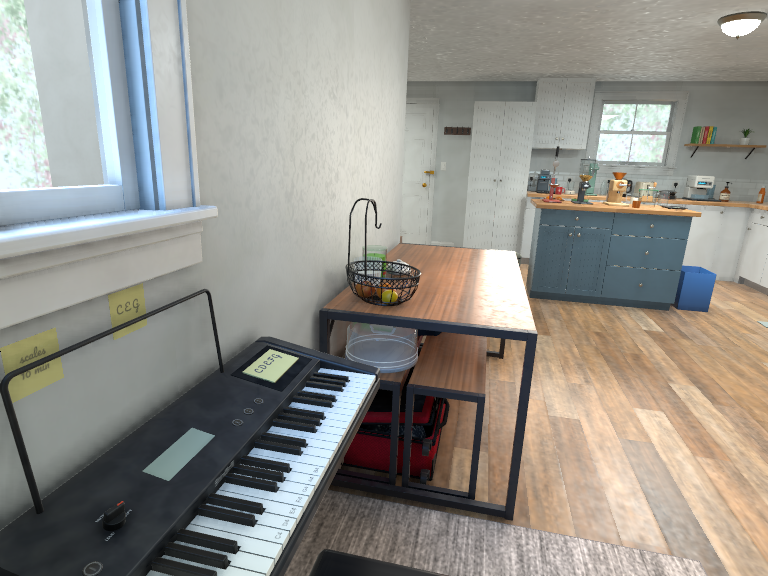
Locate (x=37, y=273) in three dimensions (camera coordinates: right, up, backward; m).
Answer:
(-0.439, 0.018, -0.581)

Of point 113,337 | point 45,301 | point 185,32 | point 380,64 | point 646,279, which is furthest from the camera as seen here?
point 646,279

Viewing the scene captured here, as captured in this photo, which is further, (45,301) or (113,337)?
(113,337)

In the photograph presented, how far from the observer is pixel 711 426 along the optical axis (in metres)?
2.325

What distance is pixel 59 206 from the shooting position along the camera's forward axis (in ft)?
2.126

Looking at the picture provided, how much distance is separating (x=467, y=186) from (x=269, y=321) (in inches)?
219.29

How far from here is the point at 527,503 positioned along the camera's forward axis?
5.734 feet

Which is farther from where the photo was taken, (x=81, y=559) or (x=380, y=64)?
(x=380, y=64)

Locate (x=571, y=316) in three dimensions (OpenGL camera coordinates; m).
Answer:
(1.624, -0.247, -3.967)

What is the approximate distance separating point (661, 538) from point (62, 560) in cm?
181.0

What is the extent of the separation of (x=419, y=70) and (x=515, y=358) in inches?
155.24

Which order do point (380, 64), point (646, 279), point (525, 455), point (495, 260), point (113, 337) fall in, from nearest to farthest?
1. point (113, 337)
2. point (525, 455)
3. point (380, 64)
4. point (495, 260)
5. point (646, 279)

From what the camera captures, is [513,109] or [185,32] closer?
[185,32]

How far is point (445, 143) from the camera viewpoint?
6.346 meters

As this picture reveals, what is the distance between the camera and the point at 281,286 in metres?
1.334

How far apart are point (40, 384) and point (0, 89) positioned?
20.230 feet

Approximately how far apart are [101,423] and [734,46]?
527.6cm

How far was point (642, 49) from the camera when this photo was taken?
13.667 ft

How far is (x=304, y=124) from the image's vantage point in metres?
1.388

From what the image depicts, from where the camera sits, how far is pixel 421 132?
6.378 m

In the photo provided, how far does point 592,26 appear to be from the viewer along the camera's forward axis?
3.546m

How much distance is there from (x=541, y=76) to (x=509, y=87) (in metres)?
0.500

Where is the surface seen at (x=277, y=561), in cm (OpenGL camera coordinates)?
(-14.2, -36.5, -61.1)
